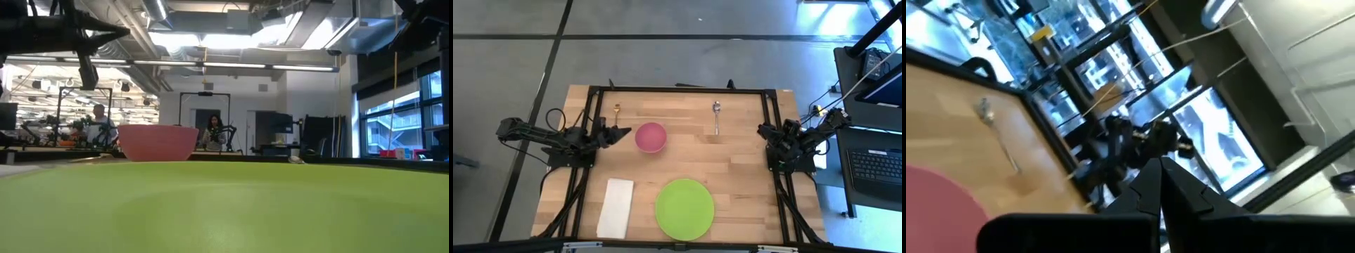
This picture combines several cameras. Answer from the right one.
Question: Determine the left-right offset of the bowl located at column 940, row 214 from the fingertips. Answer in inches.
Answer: left by 7.8 inches

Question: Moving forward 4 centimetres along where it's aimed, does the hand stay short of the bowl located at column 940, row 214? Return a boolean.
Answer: true

